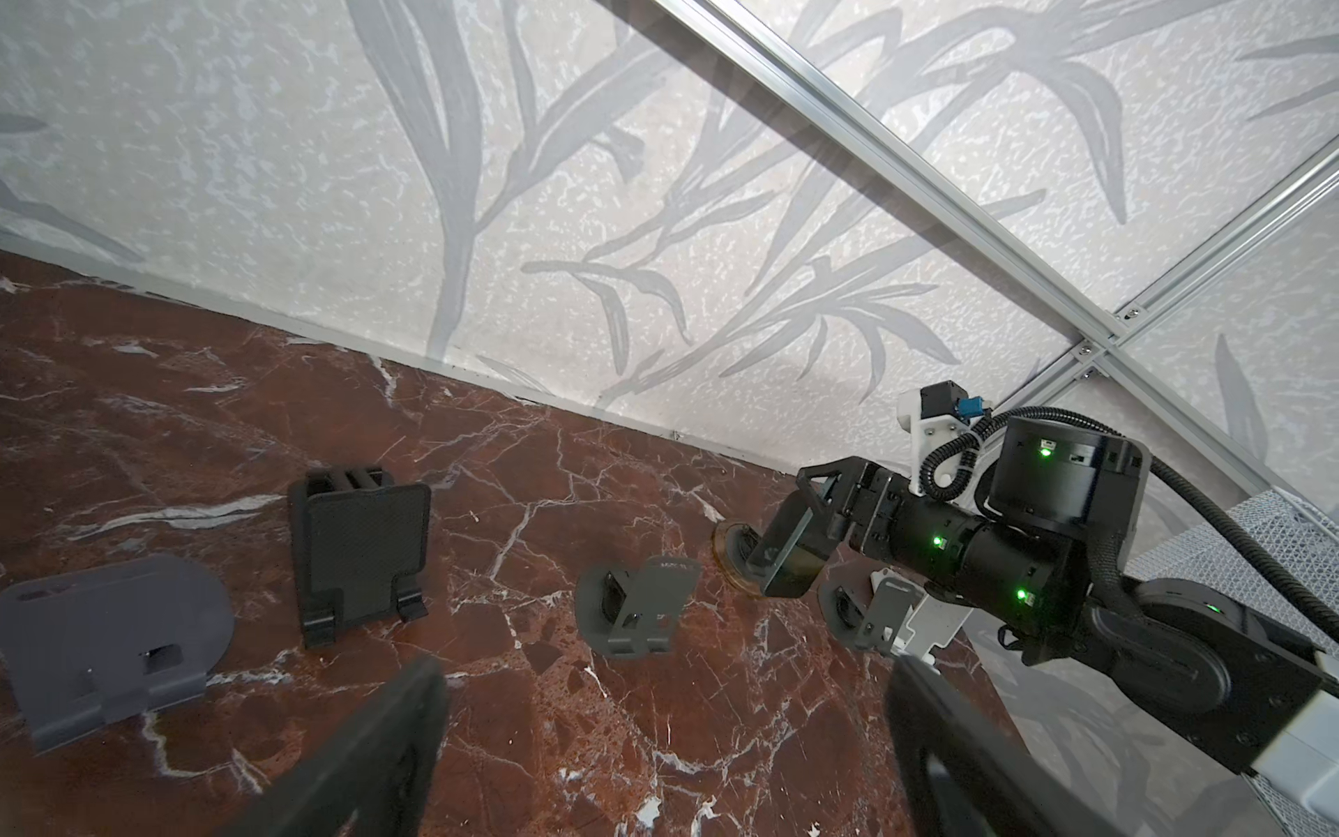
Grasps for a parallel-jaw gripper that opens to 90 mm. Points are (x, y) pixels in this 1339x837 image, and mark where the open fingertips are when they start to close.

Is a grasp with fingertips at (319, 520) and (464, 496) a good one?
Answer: No

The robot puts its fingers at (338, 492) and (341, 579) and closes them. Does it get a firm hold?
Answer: Yes

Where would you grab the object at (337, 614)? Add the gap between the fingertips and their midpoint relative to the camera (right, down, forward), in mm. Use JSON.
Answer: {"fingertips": [[286, 538], [436, 511]], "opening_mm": 83, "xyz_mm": [-194, 65, 304]}

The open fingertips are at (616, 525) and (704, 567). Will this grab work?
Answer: No

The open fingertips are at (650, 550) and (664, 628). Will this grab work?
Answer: Yes

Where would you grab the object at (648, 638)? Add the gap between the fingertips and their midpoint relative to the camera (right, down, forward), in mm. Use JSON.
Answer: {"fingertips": [[611, 559], [704, 596]], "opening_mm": 90, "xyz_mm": [-7, 127, 395]}

